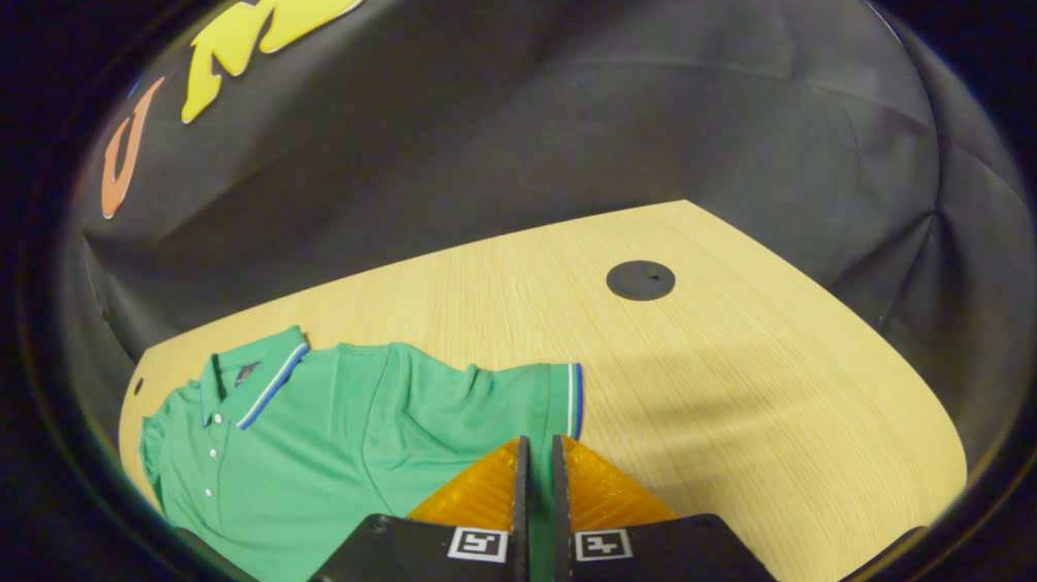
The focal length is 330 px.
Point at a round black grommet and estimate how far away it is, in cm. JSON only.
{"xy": [640, 279], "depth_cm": 27.6}
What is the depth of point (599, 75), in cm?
24.8
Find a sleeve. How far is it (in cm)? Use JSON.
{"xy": [543, 399], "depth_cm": 18.0}
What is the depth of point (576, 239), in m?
0.35
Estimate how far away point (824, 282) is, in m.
0.34
